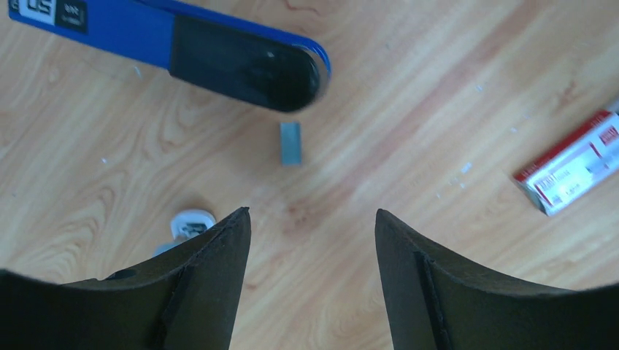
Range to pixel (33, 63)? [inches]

7.0 inches

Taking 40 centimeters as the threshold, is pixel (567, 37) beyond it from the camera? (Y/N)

N

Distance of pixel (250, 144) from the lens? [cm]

20.4 centimeters

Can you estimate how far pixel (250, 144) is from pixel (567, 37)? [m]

0.204 meters

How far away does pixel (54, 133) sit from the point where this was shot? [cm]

19.5 centimeters

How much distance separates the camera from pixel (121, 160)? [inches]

8.0 inches

